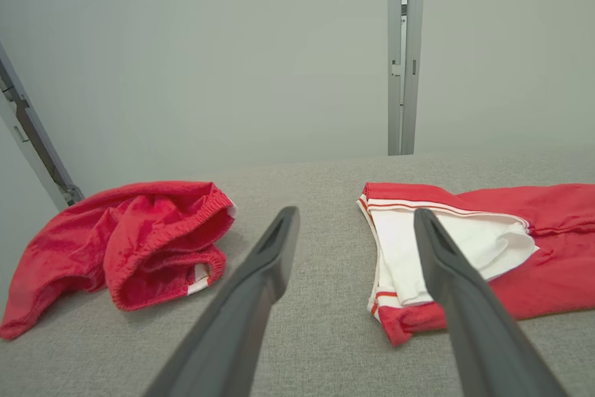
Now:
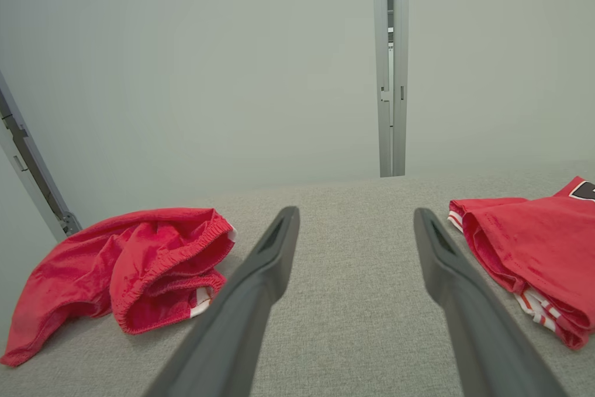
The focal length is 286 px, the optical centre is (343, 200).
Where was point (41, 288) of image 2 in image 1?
[36, 261]
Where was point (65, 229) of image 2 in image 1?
[70, 202]
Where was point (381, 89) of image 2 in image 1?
[392, 62]
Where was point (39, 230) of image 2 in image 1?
[41, 201]
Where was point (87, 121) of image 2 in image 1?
[87, 91]
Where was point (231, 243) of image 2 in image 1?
[231, 219]
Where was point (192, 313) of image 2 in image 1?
[189, 290]
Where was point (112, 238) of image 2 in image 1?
[108, 211]
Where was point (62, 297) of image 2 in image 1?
[57, 270]
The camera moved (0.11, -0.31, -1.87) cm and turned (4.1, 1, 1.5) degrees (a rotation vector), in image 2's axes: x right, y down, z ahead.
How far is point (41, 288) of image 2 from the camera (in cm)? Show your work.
In image 1: (36, 261)
Lens distortion: too large to triangulate
Depth by eye ≈ 30.0 cm
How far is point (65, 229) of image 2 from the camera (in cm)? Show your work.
In image 1: (70, 202)
Lens distortion: too large to triangulate
Depth by eye ≈ 90.5 cm
